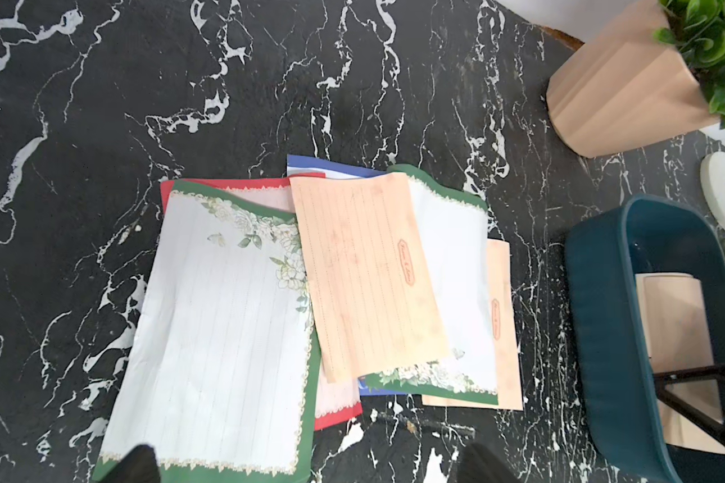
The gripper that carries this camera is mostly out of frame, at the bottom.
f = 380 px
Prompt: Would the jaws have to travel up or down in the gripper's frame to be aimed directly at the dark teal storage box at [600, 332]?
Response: down

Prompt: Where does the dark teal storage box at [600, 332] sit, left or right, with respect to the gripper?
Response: right

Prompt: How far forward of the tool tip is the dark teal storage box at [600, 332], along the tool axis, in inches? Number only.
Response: 8.0

